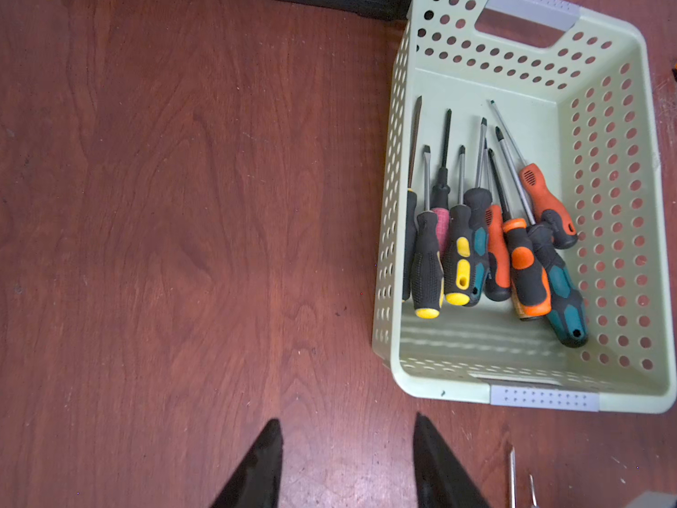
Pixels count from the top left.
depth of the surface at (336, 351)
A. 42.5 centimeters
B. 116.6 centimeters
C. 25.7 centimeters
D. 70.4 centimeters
C
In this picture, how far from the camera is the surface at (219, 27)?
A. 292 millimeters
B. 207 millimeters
A
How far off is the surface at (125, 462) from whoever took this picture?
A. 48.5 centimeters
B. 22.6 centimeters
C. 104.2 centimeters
B
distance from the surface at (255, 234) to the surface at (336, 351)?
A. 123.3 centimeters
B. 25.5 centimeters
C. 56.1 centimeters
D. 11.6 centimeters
D
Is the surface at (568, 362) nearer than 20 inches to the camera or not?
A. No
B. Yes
B
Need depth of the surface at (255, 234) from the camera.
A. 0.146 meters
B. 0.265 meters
B
